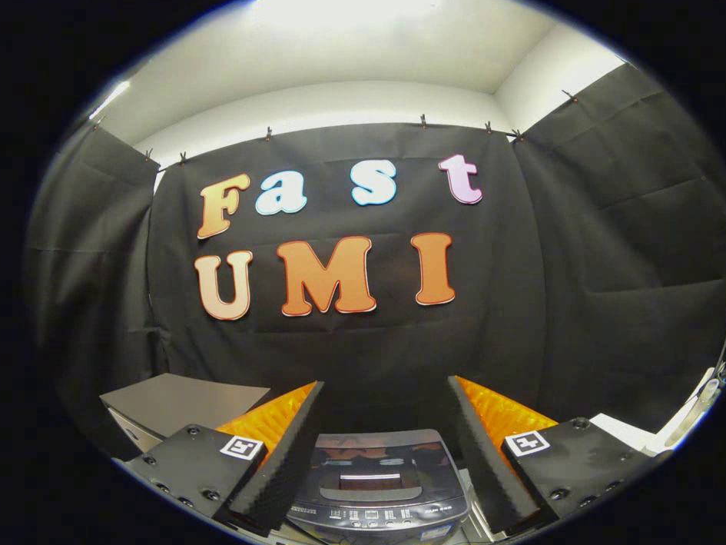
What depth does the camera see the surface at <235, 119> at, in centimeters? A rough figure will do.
112 cm
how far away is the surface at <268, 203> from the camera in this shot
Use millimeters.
992 mm
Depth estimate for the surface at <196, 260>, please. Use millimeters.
951 mm
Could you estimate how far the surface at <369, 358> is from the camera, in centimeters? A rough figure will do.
90 cm
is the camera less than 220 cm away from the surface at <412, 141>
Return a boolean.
True
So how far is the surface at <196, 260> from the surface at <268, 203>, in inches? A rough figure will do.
18 in
